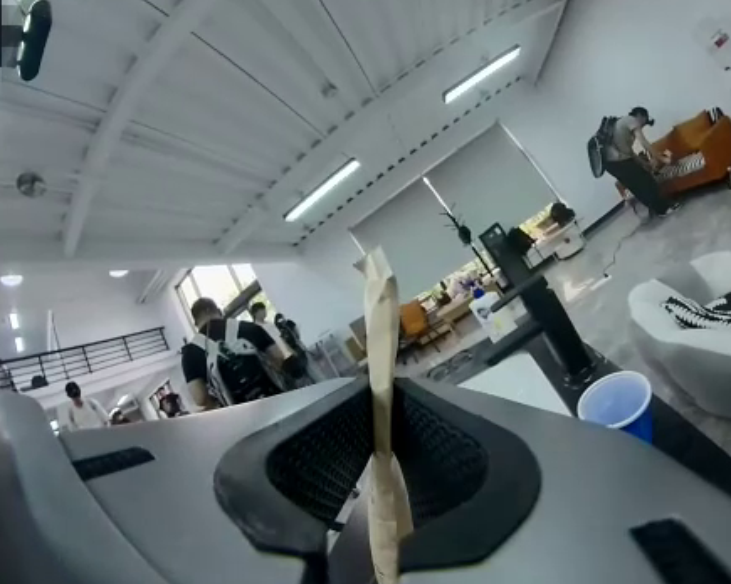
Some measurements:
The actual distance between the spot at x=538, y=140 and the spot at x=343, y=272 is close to 4.00 metres.
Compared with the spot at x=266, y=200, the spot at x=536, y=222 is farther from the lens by 0.60 metres.
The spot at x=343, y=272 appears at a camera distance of 4.42 metres.
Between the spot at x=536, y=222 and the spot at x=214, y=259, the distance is 4.83 metres.
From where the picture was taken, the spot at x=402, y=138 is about 3.21 metres away.
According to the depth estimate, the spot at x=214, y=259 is 3.12 metres from the camera.
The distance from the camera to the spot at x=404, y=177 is 3.90 metres.
